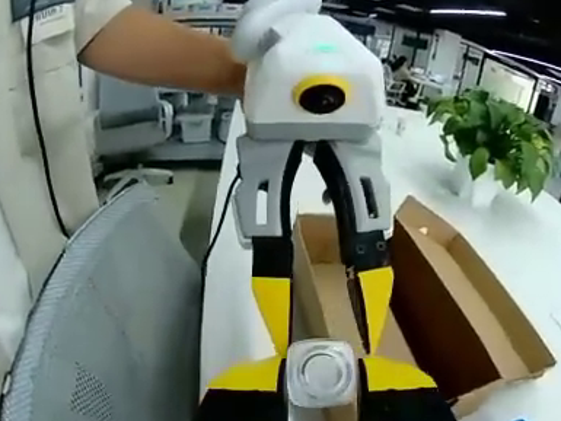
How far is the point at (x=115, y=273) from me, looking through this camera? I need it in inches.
Somewhere near 11 in.
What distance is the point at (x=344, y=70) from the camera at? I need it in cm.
Looks like 13 cm.
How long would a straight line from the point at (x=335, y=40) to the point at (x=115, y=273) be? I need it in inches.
~11 in
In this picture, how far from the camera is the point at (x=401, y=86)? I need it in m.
Estimated at 5.50 m.
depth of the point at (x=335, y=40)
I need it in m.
Approximately 0.13 m.
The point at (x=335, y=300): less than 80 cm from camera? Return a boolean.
true
